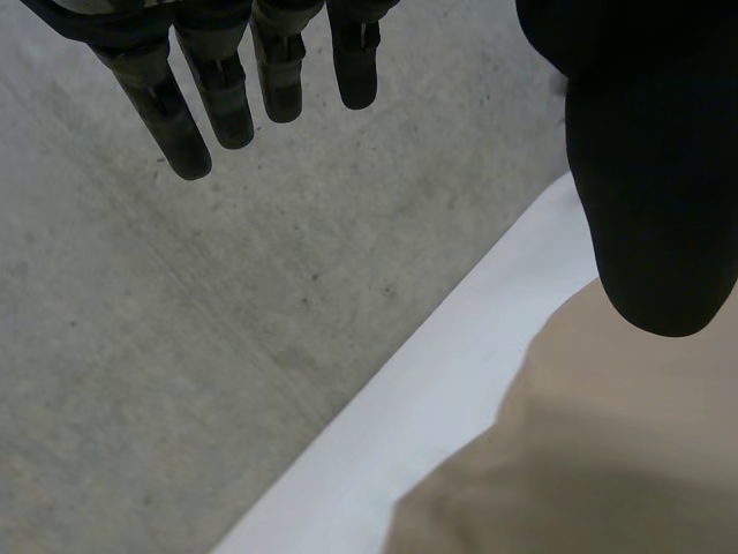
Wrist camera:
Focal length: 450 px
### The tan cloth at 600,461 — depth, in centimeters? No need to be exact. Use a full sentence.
The tan cloth at 600,461 is at a depth of 25 cm.

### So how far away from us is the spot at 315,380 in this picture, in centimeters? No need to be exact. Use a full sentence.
The spot at 315,380 appears at a camera distance of 64 cm.

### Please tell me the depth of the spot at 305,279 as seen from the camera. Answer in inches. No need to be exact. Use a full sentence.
The distance between the lens and the spot at 305,279 is 26 in.

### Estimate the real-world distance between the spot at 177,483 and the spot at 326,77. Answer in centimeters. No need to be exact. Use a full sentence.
The actual distance between the spot at 177,483 and the spot at 326,77 is close to 63 cm.

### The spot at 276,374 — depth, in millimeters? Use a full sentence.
In camera coordinates, the spot at 276,374 has a depth of 622 mm.

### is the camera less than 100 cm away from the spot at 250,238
Yes.

